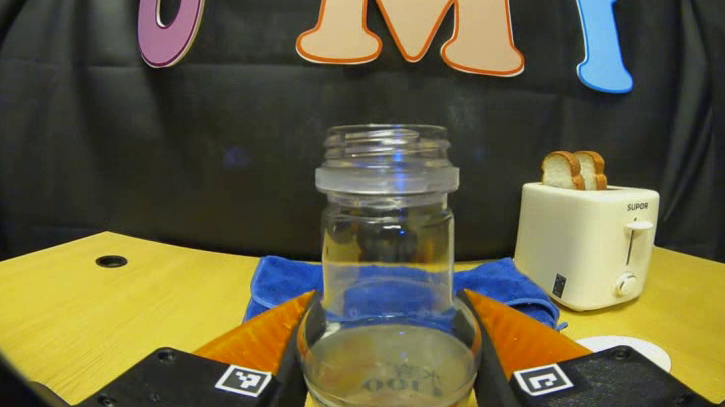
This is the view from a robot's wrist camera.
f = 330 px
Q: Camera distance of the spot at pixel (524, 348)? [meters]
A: about 0.086 meters
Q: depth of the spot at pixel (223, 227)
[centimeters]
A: about 48.6 centimeters
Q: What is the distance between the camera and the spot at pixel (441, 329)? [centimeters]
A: about 9.2 centimeters
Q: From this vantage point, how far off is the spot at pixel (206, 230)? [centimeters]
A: about 48.9 centimeters
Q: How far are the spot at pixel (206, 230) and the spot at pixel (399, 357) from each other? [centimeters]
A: about 48.5 centimeters
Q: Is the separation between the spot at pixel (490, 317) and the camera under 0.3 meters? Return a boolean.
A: true
